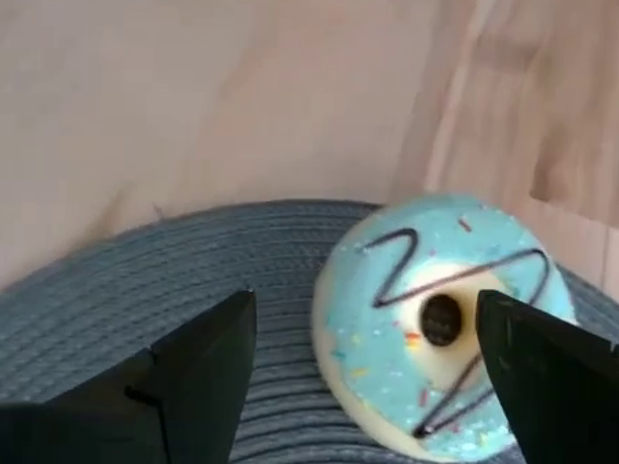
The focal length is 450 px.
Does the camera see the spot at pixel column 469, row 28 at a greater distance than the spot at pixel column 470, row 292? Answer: Yes
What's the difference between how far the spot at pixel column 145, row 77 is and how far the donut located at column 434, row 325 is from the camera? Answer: 5.3 centimetres
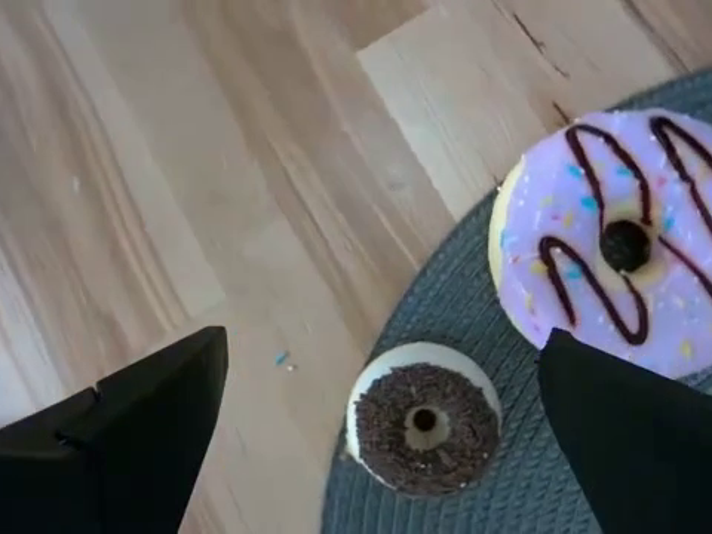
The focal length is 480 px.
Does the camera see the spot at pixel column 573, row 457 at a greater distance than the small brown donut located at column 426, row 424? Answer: No
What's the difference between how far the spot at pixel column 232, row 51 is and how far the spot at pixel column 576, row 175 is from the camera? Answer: 5.2 centimetres
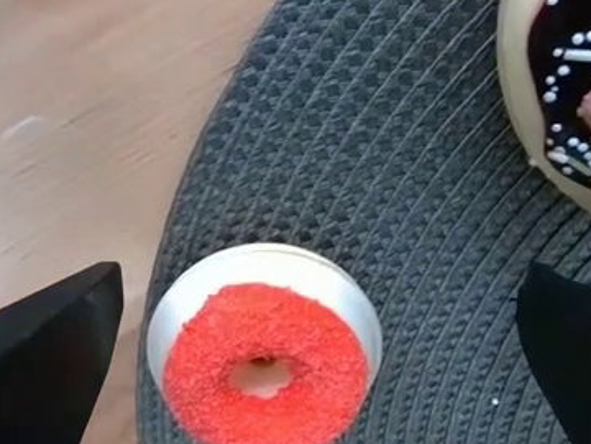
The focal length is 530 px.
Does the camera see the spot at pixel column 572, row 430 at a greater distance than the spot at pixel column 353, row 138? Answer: No
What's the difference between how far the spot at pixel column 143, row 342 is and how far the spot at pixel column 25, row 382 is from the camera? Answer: 5.6 centimetres
